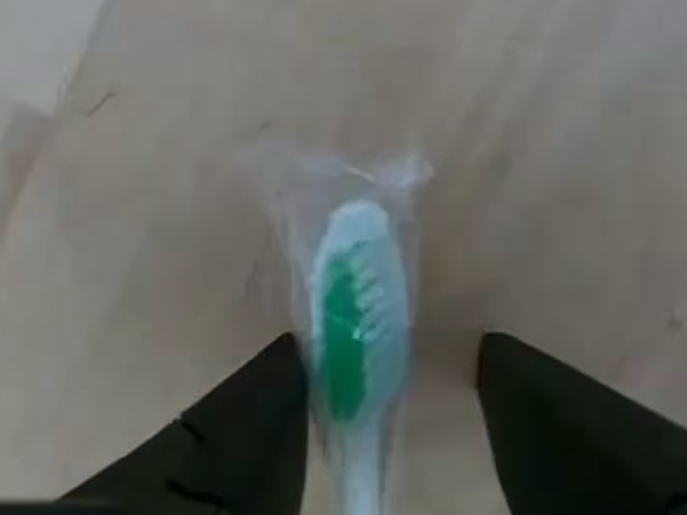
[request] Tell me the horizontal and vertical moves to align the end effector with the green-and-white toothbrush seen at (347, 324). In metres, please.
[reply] I'd say 0.008 m left and 0.010 m up.
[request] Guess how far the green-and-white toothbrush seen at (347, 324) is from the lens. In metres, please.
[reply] Somewhere near 0.097 m.
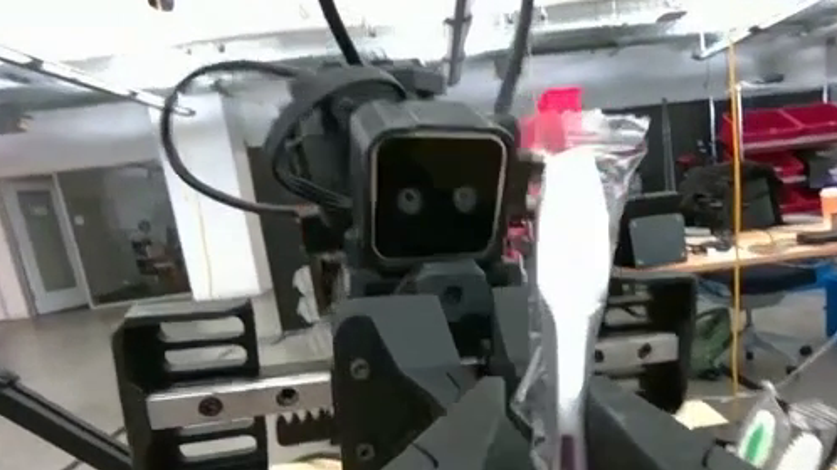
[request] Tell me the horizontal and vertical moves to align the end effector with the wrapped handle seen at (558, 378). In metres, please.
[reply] I'd say 0.002 m right and 0.007 m up.
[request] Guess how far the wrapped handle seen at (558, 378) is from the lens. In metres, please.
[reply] Somewhere near 0.102 m.
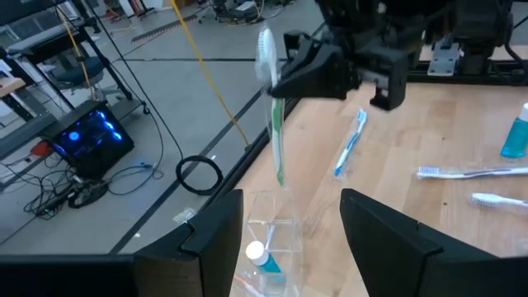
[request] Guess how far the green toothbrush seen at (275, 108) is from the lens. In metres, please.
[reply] Somewhere near 0.291 m.
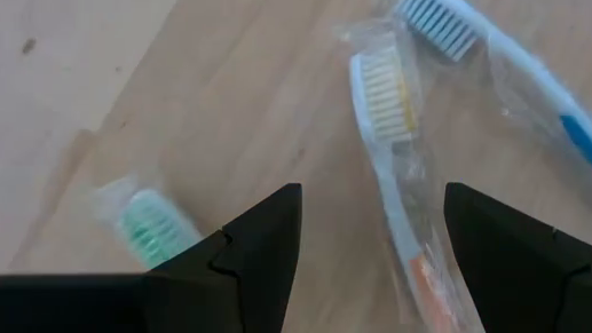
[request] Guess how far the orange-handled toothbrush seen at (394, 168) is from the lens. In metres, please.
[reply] Somewhere near 0.119 m.
